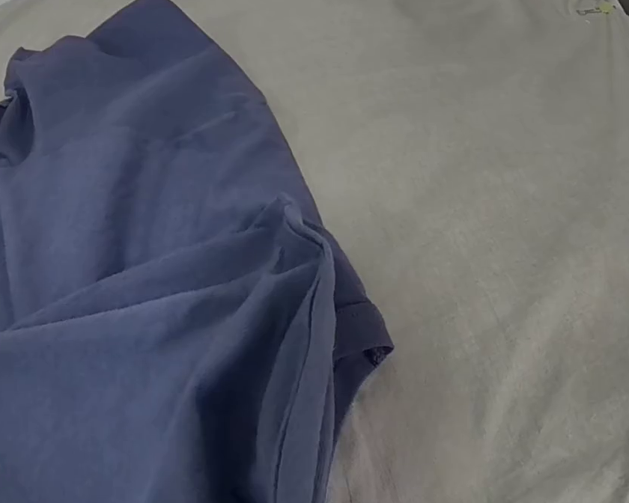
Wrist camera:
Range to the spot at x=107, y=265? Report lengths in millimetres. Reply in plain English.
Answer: In this image, the depth of the spot at x=107, y=265 is roughly 179 millimetres.
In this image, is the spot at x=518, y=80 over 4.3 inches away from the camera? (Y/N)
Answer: Y.
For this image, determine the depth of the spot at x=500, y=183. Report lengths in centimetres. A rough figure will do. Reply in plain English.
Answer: From the lens, the spot at x=500, y=183 is about 21 centimetres away.
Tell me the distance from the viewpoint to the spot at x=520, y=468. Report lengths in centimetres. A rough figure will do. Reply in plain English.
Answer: The distance from the camera to the spot at x=520, y=468 is 13 centimetres.
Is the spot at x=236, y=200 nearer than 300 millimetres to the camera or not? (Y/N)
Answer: Y.
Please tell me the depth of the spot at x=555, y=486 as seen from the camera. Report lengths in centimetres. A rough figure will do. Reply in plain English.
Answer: The camera sees the spot at x=555, y=486 at a depth of 12 centimetres.
